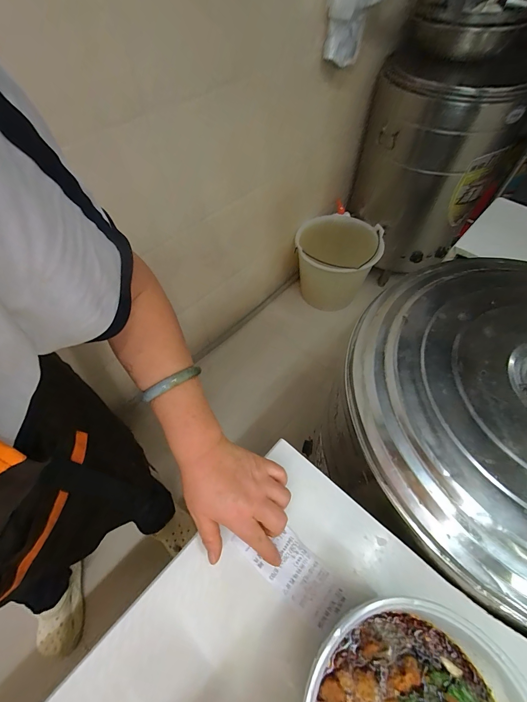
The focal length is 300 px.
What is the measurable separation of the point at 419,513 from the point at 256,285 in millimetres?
1131

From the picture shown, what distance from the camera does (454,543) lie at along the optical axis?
314 mm

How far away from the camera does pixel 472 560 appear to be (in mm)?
306

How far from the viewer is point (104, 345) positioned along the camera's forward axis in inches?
44.51

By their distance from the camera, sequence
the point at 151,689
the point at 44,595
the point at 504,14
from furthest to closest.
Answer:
the point at 504,14 > the point at 44,595 > the point at 151,689

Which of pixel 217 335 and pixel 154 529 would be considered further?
pixel 217 335

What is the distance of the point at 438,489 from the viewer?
33.7 cm

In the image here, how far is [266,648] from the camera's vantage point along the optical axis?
30.5 cm

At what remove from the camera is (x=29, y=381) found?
204 mm

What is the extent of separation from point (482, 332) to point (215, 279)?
0.98 meters

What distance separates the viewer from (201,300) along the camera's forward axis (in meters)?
1.28

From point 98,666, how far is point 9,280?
0.38 metres

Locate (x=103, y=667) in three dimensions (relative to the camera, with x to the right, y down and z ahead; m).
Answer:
(-0.159, 0.315, 0.302)

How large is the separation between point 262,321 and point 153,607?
119.4 cm

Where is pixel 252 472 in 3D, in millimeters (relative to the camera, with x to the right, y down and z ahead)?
(-12, 138, 343)

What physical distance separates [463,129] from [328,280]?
2.203 ft

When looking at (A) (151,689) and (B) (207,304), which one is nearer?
(A) (151,689)

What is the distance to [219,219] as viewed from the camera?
39.41 inches

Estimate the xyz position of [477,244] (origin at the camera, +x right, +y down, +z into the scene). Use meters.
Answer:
(0.500, -0.248, 0.709)

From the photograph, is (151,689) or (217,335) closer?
(151,689)

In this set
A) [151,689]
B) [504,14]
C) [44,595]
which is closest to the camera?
[151,689]

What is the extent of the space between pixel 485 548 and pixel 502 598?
1.69 inches

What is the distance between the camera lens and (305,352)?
134.9 centimetres
